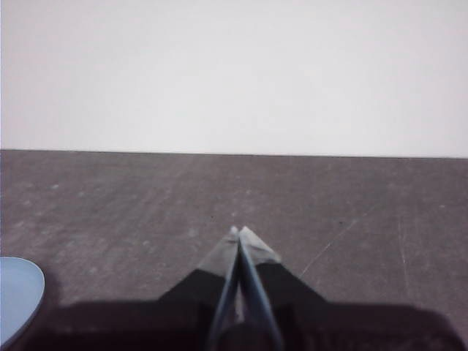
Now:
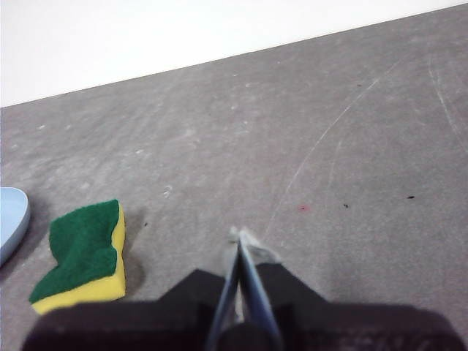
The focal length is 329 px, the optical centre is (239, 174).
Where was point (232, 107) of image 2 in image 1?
[232, 214]
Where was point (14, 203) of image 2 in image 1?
[29, 278]
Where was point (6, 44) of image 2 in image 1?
[38, 99]
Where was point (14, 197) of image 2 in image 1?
[30, 272]
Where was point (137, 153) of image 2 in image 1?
[144, 244]
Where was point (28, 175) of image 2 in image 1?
[40, 243]
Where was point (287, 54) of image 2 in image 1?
[285, 167]
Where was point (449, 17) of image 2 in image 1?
[422, 169]
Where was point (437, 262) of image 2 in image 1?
out of view
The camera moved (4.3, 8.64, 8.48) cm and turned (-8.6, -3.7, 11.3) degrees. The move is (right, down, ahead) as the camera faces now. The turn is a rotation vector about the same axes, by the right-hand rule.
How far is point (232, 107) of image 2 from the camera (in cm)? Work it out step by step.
Match in image 1: (232, 214)
Lens distortion: small
Without the rotation = (232, 214) rotated by (8.6, 3.7, -11.3) degrees = (256, 163)
Parallax in y = 163 - 107 = 56 px
Pixels from centre = 163 - 174 = -11 px
Depth = (focal length × move down - pixels from centre × move ahead) / parallax = (329 × 8.64 - (-11) × 8.48) / 56 = (2842.56 - (-93.28)) / 56 = 2935.84 / 56 = 52.4 cm
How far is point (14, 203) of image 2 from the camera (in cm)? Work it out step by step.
Match in image 1: (29, 278)
Lens distortion: small
Without the rotation = (29, 278) rotated by (8.6, 3.7, -11.3) degrees = (83, 257)
Parallax in x = 83 - 14 = 69 px
Pixels from centre = 83 - 239 = -156 px
Depth = (focal length × move right - pixels from centre × move ahead) / parallax = (329 × 4.3 - (-156) × 8.48) / 69 = (1414.7 - (-1322.88)) / 69 = 2737.58 / 69 = 39.7 cm
